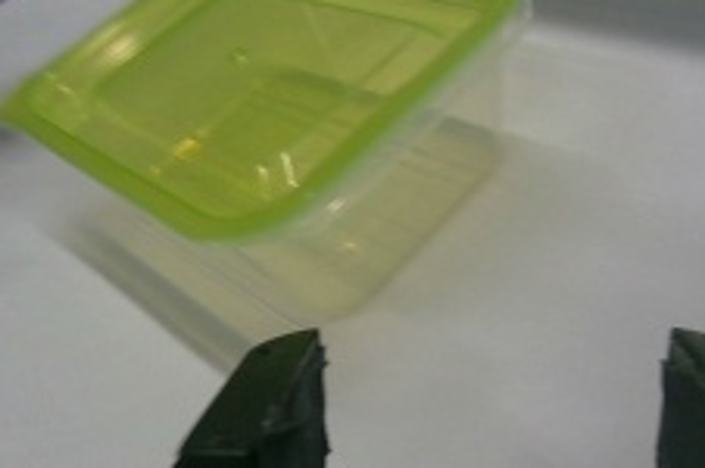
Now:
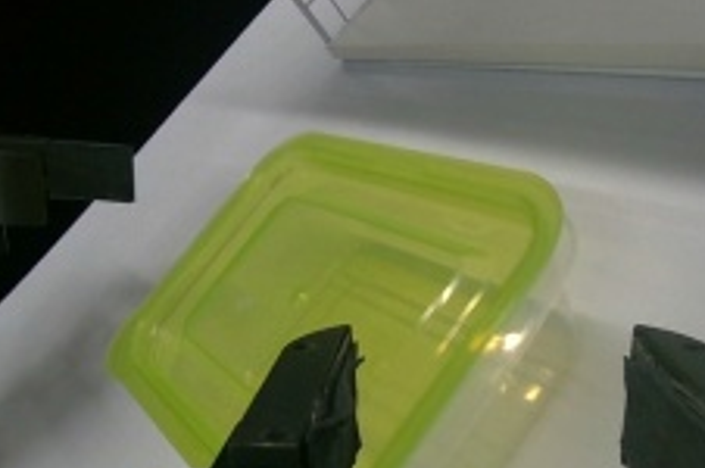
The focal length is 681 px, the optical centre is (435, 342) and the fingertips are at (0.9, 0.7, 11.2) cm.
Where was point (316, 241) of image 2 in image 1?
[257, 25]
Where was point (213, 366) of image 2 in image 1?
[133, 121]
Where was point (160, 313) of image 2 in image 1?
[73, 72]
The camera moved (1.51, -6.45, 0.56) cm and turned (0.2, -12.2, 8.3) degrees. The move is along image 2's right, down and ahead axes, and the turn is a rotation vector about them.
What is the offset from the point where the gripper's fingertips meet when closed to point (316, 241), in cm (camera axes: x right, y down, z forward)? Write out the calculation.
Match in image 1: (257, 25)
Lens distortion: small
Corrected for the turn = (257, 25) rotated by (-0.2, 12.2, -8.3) degrees = (364, 57)
Disparity in y = 57 − 241 = -184 px
Pixels from centre = 57 − 342 = -285 px
Depth = (focal length × move down − pixels from centre × move ahead) / disparity = (681 × (-6.45) − (-285) × 0.56) / (-184) = (-4392.45 − (-159.6)) / (-184) = -4232.85 / (-184) = 23.0 cm
Right of the camera = (x − centre x) × depth / focal length = (316 − 435) × 23.0 / 681 = -4.0 cm
Down from the camera = (y − centre y) × depth / focal length = (241 − 342) × 23.0 / 681 = -3.4 cm
From the fingertips = (right, down, depth) − fingertips = (-4.0, -3.4, 23.0) − (0.9, 0.7, 11.2) = (-4.9, -4.1, 11.8) cm
Would the fingertips close on that exact spot? no
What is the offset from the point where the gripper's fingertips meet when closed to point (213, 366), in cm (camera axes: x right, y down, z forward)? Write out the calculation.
Match in image 1: (133, 121)
Lens distortion: small
Corrected for the turn = (133, 121) rotated by (-0.2, 12.2, -8.3) degrees = (268, 172)
Disparity in y = 172 − 366 = -194 px
Pixels from centre = 172 − 342 = -170 px
Depth = (focal length × move down − pixels from centre × move ahead) / disparity = (681 × (-6.45) − (-170) × 0.56) / (-194) = (-4392.45 − (-95.2)) / (-194) = -4297.25 / (-194) = 22.2 cm
Right of the camera = (x − centre x) × depth / focal length = (213 − 435) × 22.2 / 681 = -7.2 cm
Down from the camera = (y − centre y) × depth / focal length = (366 − 342) × 22.2 / 681 = 0.8 cm
From the fingertips = (right, down, depth) − fingertips = (-7.2, 0.8, 22.2) − (0.9, 0.7, 11.2) = (-8.1, 0.1, 11.0) cm
Would the fingertips close on that exact spot? no
